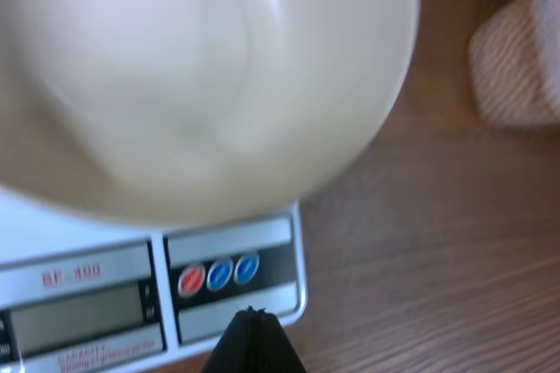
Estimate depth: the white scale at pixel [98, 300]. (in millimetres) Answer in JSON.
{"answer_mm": 157}
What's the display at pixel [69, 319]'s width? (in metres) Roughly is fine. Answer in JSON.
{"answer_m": 0.02}
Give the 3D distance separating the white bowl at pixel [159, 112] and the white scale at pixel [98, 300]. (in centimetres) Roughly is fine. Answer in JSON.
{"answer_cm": 9}
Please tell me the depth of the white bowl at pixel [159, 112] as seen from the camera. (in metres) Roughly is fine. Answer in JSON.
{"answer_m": 0.15}
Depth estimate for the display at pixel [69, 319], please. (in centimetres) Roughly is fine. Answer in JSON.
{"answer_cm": 15}
